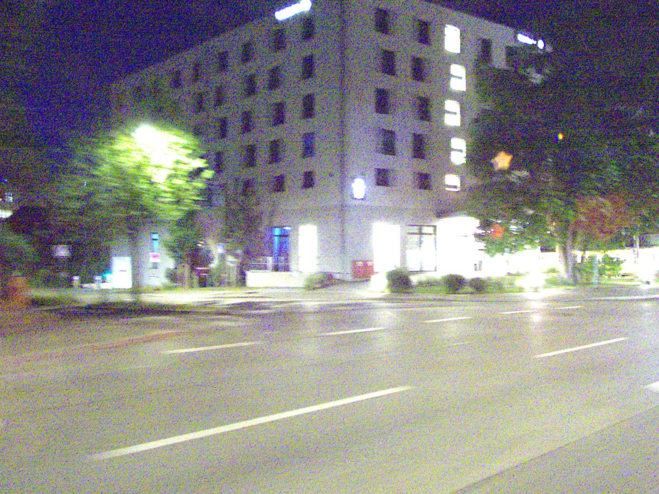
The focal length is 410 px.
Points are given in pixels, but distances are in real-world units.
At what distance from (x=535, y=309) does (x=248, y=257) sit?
22.8m

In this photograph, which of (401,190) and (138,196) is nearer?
(138,196)

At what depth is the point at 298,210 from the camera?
30863 mm

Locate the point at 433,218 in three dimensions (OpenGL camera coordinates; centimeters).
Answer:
(802, 216, -3200)

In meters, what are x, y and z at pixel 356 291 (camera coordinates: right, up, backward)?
(1.40, -2.22, -21.38)

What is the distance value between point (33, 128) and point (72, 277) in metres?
42.5

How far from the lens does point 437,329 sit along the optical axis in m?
8.49

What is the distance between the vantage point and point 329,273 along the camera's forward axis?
87.2 feet

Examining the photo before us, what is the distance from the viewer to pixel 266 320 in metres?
9.98

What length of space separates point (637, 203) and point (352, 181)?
53.0ft

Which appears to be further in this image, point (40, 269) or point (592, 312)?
point (40, 269)

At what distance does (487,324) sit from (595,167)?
11119 millimetres

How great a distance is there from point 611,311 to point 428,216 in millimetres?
20631

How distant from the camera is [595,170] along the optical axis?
16.4m

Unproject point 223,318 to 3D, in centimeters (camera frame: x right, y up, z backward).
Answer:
(-276, -178, -1053)

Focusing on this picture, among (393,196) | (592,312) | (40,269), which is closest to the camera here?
(592,312)

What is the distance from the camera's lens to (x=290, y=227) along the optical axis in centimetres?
3125

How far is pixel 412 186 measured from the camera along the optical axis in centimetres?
3112

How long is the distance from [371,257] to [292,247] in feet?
20.5

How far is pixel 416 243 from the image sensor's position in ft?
104

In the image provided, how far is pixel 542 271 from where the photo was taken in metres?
28.8

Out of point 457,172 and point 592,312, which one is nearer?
point 592,312

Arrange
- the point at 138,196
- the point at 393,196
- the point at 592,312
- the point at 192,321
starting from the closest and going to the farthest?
the point at 192,321, the point at 592,312, the point at 138,196, the point at 393,196
